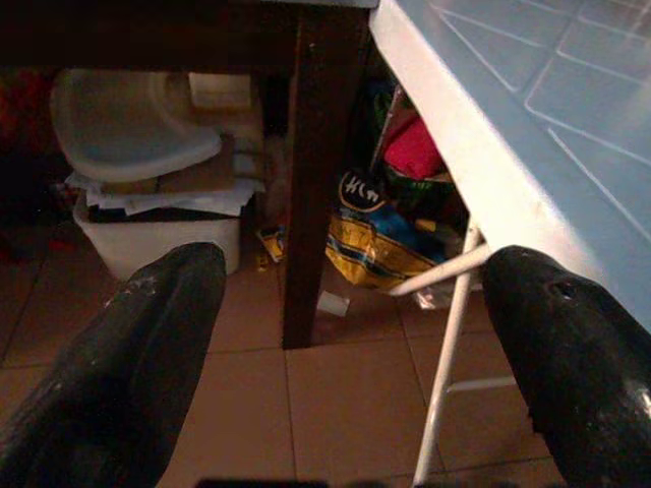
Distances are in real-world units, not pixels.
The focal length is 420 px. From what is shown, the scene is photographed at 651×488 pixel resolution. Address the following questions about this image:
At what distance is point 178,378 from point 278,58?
0.396 m

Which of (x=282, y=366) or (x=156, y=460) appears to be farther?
(x=282, y=366)

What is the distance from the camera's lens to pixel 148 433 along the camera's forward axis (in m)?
0.065

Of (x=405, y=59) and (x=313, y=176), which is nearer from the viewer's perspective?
(x=405, y=59)

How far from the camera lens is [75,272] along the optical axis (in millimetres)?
910

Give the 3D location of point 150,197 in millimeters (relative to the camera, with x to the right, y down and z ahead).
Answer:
(-340, -85, 771)

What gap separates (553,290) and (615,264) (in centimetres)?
10.2

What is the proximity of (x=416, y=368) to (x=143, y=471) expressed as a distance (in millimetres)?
874

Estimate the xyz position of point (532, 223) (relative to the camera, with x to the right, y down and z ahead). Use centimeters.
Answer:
(8.7, -0.9, 18.2)

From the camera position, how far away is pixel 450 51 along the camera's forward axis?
0.902 feet

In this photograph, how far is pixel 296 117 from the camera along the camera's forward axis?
45.6 centimetres

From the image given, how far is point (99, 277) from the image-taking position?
2.993 ft

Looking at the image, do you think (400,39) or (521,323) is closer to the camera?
(521,323)

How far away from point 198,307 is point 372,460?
0.781m

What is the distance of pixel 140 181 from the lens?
783 mm

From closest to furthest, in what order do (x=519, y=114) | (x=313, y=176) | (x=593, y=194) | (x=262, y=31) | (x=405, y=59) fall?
1. (x=593, y=194)
2. (x=519, y=114)
3. (x=405, y=59)
4. (x=262, y=31)
5. (x=313, y=176)

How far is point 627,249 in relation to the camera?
0.163 meters

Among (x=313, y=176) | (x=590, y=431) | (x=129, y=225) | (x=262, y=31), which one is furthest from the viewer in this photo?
(x=129, y=225)

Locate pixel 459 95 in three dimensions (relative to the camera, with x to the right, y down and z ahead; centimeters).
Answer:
(7.3, -8.6, 24.0)

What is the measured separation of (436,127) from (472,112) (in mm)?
37

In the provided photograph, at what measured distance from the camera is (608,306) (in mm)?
70

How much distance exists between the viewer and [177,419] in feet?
0.249
